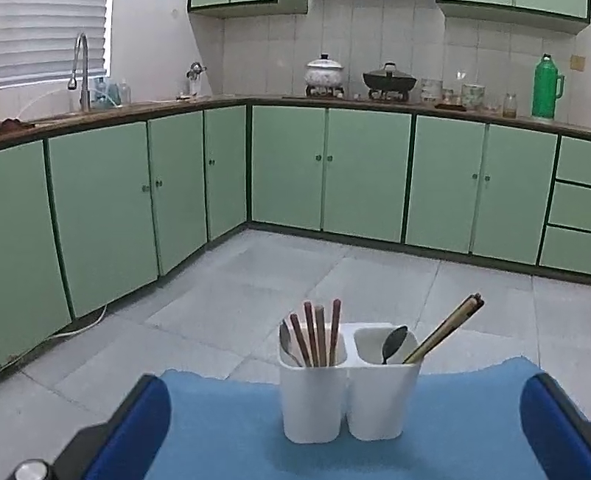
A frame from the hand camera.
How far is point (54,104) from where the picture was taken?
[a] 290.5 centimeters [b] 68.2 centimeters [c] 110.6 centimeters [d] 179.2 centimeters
[d] 179.2 centimeters
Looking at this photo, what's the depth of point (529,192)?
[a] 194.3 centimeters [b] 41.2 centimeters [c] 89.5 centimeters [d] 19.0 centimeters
[a] 194.3 centimeters
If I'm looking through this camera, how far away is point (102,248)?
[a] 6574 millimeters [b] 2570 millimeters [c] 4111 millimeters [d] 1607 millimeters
[d] 1607 millimeters
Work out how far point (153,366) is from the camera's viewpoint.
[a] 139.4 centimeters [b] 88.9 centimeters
[a] 139.4 centimeters
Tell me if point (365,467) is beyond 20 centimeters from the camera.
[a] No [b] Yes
[b] Yes
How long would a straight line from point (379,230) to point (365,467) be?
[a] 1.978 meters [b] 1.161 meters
[a] 1.978 meters
